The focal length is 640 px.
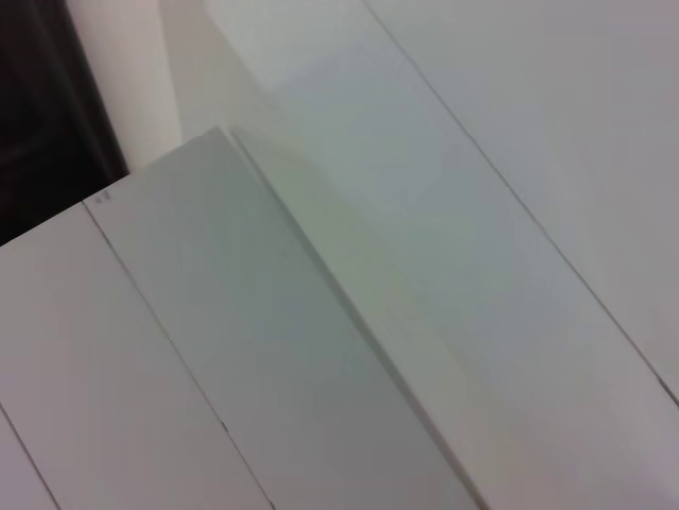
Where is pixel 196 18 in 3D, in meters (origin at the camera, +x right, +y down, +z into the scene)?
(-0.291, -0.464, 1.259)

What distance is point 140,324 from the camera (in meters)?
1.457

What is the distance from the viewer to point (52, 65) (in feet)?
10.354

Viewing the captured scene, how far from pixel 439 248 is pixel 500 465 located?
48.2 centimetres

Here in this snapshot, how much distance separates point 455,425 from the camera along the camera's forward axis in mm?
1225

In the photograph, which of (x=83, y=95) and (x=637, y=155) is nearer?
(x=637, y=155)

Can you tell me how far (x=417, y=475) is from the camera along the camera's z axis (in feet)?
4.546

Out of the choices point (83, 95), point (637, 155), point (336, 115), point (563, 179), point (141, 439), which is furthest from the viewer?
point (83, 95)

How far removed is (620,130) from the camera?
49.2cm

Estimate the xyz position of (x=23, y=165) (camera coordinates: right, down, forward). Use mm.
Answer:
(-1987, -568, 3994)

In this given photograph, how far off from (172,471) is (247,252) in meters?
0.503

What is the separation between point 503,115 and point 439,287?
356 millimetres

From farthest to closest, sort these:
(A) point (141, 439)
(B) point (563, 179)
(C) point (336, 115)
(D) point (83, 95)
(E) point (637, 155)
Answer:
1. (D) point (83, 95)
2. (A) point (141, 439)
3. (C) point (336, 115)
4. (B) point (563, 179)
5. (E) point (637, 155)

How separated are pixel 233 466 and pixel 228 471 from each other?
1.4 cm

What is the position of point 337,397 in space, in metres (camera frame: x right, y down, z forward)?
(-0.019, 0.310, 1.420)

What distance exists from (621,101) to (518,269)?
26.8 centimetres

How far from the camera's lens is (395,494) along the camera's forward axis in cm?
137.8

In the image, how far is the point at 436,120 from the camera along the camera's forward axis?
2.267ft

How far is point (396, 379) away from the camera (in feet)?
4.670

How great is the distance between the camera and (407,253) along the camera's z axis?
0.934 metres

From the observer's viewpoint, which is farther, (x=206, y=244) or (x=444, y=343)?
(x=206, y=244)

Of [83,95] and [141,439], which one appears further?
[83,95]

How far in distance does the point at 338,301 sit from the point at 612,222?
953 mm
